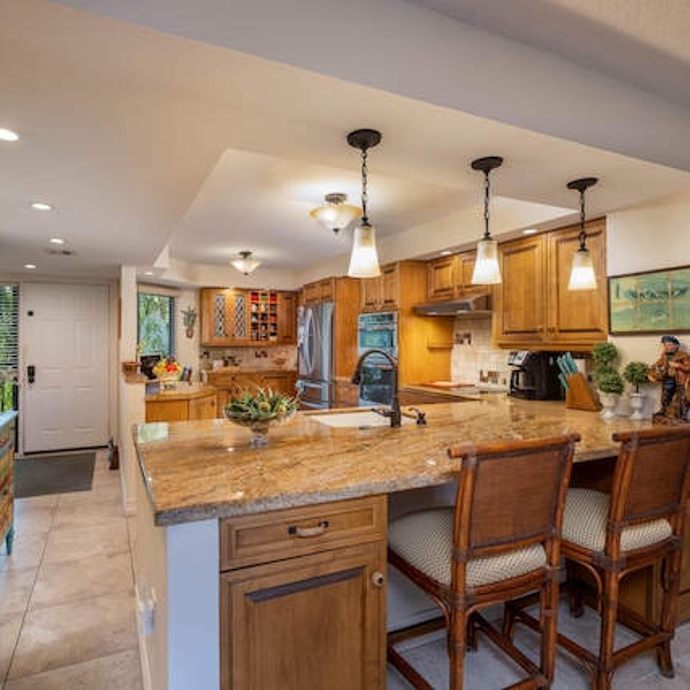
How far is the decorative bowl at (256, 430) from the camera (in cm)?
175.2
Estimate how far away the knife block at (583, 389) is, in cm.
281.4
